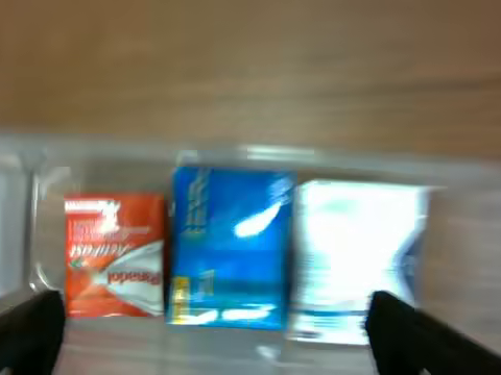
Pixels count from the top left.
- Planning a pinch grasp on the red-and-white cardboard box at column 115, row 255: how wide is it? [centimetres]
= 6.6
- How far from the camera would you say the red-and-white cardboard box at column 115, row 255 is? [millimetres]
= 232
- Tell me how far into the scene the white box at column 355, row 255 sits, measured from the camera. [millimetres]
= 221
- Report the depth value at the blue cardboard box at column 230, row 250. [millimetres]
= 232
